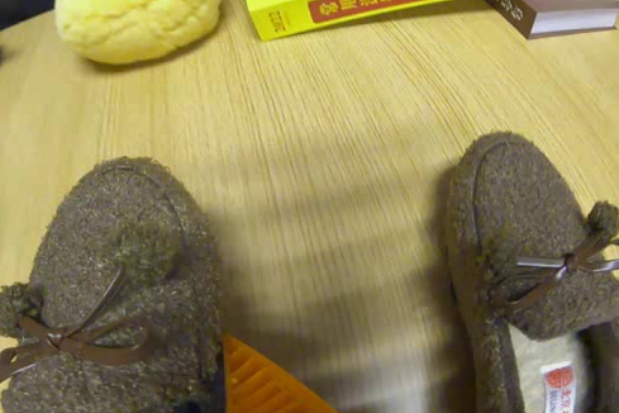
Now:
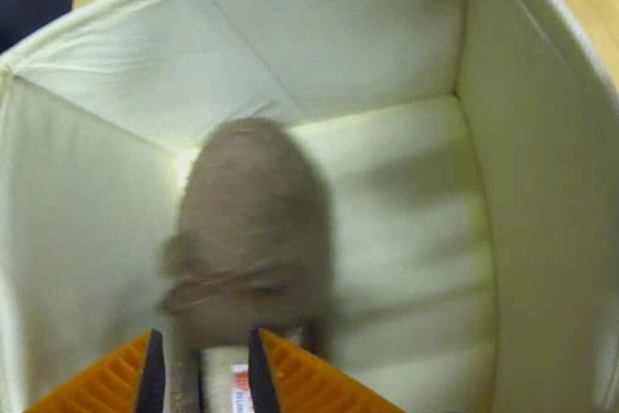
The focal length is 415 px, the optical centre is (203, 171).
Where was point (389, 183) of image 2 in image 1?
out of view
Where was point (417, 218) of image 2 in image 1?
out of view
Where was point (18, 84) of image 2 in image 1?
out of view
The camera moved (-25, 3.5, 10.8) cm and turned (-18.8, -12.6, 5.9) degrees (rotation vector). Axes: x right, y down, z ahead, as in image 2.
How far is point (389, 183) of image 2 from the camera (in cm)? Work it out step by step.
Same point in image 1: out of view, so can't triangulate
Estimated depth: about 22.8 cm
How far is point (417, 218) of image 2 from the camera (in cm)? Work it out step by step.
Same point in image 1: out of view, so can't triangulate
Estimated depth: about 21.7 cm
